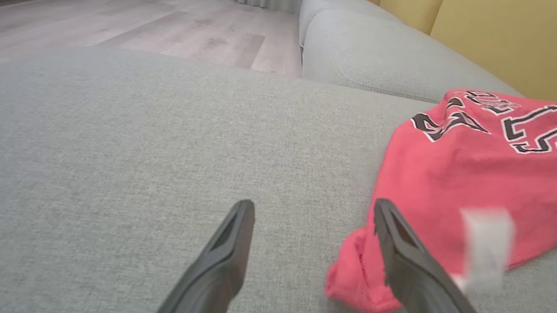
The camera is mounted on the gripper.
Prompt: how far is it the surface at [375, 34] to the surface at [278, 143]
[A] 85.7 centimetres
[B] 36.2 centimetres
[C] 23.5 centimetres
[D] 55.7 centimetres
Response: [A] 85.7 centimetres

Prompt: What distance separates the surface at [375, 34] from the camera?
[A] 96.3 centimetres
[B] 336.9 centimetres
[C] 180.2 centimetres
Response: [A] 96.3 centimetres

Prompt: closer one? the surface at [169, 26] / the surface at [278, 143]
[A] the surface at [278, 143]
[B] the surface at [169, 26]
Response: [A] the surface at [278, 143]

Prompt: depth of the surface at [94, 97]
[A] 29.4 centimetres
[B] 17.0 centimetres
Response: [A] 29.4 centimetres

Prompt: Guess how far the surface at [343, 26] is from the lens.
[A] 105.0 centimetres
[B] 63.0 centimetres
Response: [A] 105.0 centimetres

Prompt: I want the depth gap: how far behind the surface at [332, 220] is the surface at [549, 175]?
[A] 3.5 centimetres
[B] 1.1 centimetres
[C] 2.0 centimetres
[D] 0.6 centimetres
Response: [A] 3.5 centimetres

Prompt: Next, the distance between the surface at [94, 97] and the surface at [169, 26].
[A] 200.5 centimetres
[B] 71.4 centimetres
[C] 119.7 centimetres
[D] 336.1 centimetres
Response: [A] 200.5 centimetres

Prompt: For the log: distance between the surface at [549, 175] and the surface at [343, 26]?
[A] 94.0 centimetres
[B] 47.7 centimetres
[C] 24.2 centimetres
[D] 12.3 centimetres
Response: [A] 94.0 centimetres

